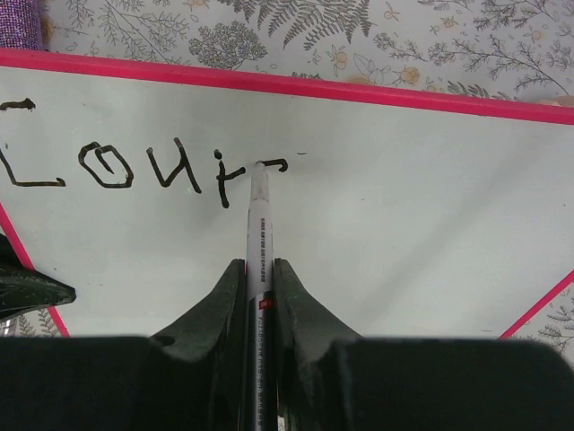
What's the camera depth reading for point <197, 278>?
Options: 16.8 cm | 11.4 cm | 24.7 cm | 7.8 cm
24.7 cm
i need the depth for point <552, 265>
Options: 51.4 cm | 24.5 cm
24.5 cm
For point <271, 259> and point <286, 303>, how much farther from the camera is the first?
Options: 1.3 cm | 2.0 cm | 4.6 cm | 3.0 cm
3.0 cm
